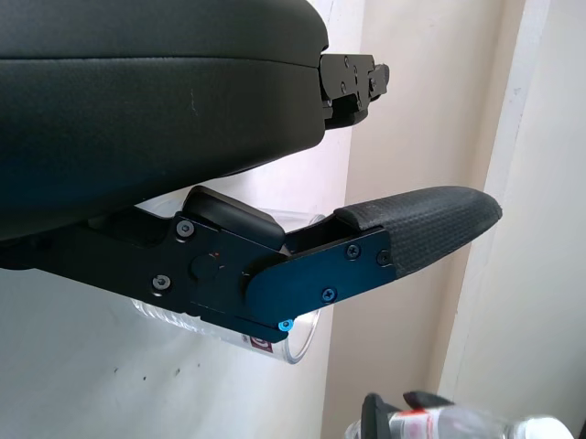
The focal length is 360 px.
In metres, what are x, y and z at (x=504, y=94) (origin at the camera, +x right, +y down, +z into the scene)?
(0.304, -0.176, 0.509)

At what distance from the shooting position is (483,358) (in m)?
0.76

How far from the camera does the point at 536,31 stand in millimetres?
478

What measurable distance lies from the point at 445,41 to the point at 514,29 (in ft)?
0.34

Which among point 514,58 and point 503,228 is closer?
point 514,58

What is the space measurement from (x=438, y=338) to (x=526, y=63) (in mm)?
500

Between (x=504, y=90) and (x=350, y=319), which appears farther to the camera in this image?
(x=350, y=319)

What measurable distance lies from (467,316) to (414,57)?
449 millimetres

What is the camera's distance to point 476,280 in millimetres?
582

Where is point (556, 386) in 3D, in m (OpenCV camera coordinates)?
(0.556, 0.355, 0.748)

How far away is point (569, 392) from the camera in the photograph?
745 mm

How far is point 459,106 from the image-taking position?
593 mm

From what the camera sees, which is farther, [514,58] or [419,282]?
[419,282]

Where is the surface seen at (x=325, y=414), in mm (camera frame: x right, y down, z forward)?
(81, 467, 843)

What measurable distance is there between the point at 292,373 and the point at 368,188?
1.196 feet

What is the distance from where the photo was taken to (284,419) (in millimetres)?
455

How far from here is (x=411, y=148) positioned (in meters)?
0.64

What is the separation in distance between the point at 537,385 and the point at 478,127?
572 mm

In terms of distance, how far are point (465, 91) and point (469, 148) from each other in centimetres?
9.4

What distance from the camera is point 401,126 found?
63.2 cm

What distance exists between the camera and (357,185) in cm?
68.2
